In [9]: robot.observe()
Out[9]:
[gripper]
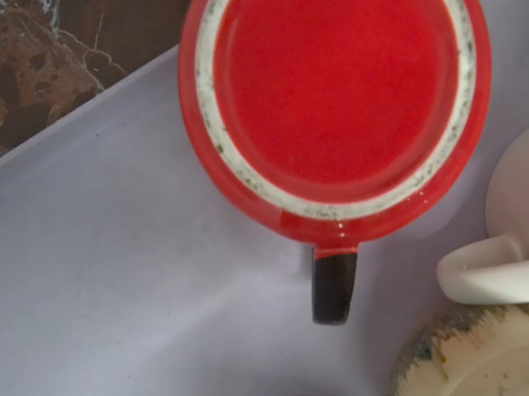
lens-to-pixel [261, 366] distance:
0.18 m
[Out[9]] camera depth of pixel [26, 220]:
0.20 m
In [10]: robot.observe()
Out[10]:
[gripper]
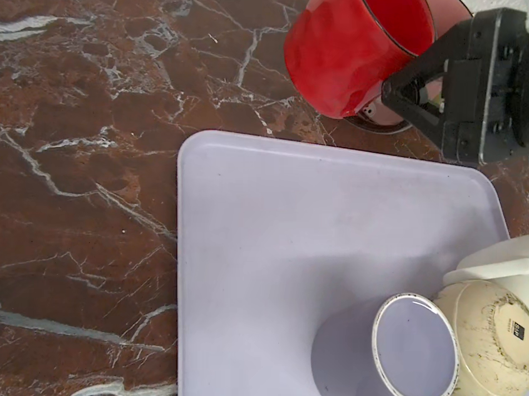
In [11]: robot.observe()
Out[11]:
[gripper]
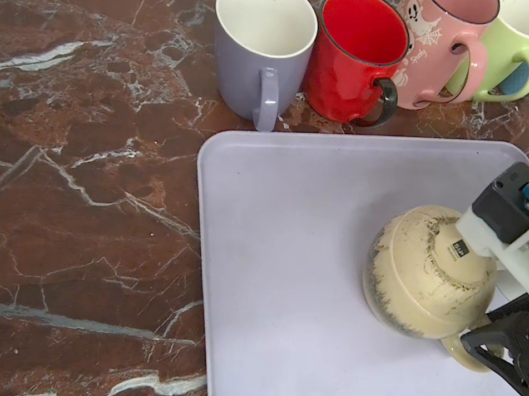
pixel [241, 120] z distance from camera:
0.39 m
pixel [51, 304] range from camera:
0.29 m
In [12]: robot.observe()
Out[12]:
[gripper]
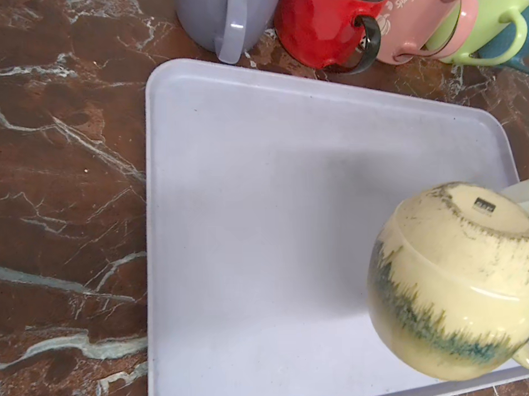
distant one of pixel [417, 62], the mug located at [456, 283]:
pixel [417, 62]
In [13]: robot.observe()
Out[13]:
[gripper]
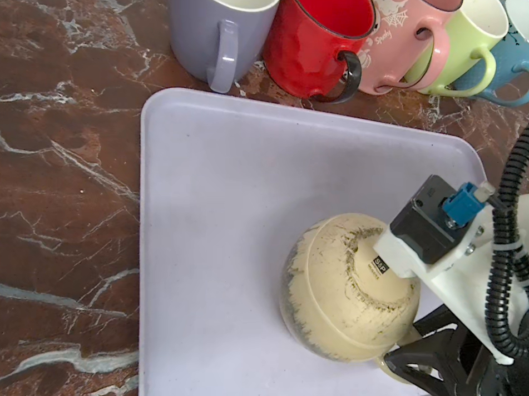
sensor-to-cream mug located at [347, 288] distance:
0.23 m
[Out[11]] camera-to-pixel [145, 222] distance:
0.33 m
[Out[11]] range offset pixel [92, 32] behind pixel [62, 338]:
0.13 m
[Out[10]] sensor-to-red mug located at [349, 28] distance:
0.25 m
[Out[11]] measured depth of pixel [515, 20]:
0.41 m
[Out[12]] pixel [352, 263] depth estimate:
0.31 m
